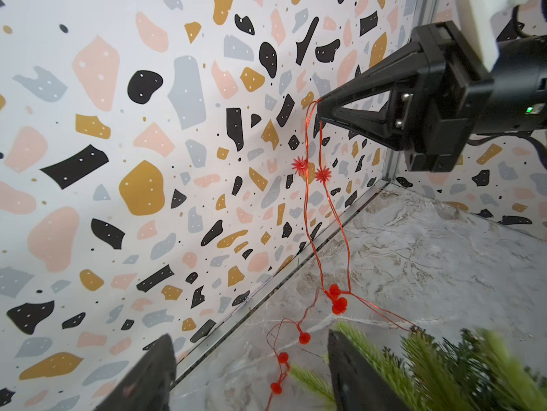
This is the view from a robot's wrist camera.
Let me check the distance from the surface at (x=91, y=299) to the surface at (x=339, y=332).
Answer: Approx. 0.316 m
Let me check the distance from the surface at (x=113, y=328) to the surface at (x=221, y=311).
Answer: Approx. 0.205 m
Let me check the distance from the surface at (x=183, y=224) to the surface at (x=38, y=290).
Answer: Approx. 0.169 m
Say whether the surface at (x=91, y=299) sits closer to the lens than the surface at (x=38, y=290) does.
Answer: No
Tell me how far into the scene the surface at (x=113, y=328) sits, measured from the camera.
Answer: Approx. 0.302 m
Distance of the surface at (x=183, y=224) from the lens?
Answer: Approx. 0.326 m
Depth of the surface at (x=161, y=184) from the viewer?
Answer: Approx. 0.282 m
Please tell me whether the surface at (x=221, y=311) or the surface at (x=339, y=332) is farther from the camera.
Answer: The surface at (x=221, y=311)
